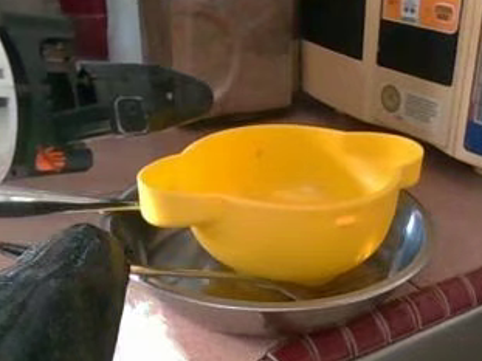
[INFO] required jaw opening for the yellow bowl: 12 cm
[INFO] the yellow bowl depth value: 36 cm
